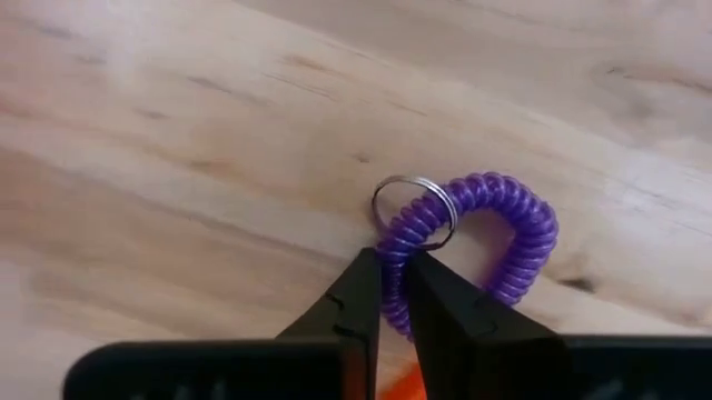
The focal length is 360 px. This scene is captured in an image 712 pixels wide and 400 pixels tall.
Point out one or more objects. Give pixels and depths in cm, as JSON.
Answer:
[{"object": "keychain", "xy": [488, 240], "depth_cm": 11.1}]

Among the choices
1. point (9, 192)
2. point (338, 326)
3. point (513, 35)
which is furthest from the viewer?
point (9, 192)

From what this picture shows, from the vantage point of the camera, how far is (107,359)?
3.5cm

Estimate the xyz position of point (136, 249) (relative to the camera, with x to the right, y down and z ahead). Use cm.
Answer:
(-7.4, 1.6, 11.9)

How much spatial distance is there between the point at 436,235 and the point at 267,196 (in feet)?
0.17

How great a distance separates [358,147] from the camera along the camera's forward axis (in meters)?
0.10

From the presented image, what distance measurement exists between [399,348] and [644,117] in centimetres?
10.4

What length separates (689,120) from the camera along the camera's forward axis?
0.323ft

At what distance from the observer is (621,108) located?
9.8 centimetres

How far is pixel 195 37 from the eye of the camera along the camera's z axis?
96mm

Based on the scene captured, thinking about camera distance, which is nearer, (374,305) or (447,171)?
(374,305)

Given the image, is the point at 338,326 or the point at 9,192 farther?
the point at 9,192

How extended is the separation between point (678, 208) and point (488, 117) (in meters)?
0.07

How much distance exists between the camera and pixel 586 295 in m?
0.12

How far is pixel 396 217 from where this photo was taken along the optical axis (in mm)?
104

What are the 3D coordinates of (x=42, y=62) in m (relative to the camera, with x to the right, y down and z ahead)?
(-0.088, -0.038, 0.099)

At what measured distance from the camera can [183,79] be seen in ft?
0.33
